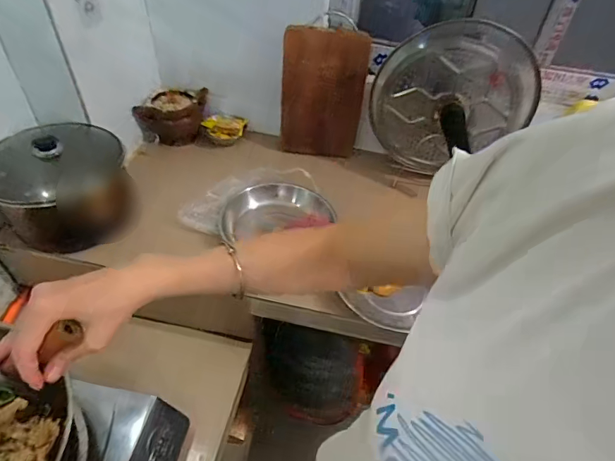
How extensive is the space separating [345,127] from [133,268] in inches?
29.09

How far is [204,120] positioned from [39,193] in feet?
1.277

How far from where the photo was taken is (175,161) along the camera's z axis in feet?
3.311

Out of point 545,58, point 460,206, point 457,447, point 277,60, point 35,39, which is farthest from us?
point 277,60

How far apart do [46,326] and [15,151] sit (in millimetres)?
503

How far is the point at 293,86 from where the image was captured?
94.1 cm

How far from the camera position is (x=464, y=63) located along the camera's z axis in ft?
2.602

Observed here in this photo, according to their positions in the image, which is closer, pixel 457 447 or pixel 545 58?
pixel 457 447

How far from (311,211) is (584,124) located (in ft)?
2.114

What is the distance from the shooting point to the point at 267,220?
0.823 metres

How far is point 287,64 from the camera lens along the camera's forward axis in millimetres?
903

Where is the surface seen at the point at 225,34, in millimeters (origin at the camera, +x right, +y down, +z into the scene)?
(-181, -432, 921)

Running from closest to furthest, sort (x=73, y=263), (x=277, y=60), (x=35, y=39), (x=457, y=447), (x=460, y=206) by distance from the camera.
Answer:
(x=457, y=447) < (x=460, y=206) < (x=35, y=39) < (x=73, y=263) < (x=277, y=60)

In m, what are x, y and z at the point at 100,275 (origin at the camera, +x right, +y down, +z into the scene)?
(-0.189, 0.041, 0.382)

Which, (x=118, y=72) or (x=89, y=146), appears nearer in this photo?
(x=89, y=146)

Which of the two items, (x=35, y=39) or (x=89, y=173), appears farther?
(x=89, y=173)

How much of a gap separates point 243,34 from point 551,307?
908mm

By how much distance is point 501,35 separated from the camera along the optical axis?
2.535 feet

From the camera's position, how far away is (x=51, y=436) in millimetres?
534

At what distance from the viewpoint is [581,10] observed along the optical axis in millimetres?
787

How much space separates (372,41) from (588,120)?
74.0cm

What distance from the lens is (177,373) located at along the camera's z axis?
81.3cm

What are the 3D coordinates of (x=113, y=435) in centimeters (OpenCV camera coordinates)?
(-27.6, 29.2, 59.6)
